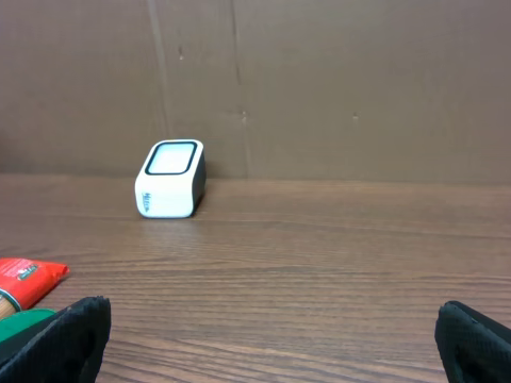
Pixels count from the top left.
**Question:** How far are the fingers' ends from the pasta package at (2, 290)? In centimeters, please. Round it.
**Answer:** 37

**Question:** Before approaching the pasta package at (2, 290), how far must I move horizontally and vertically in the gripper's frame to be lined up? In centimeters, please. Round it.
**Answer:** 27 left and 16 down

